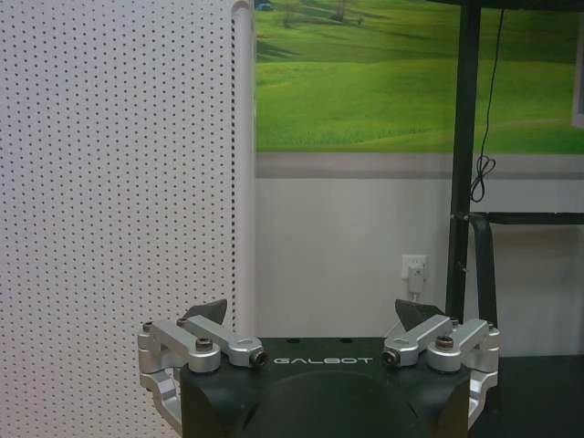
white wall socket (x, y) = (415, 270)
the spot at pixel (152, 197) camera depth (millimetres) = 642
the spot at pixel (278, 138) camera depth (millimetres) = 1151
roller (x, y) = not in this picture
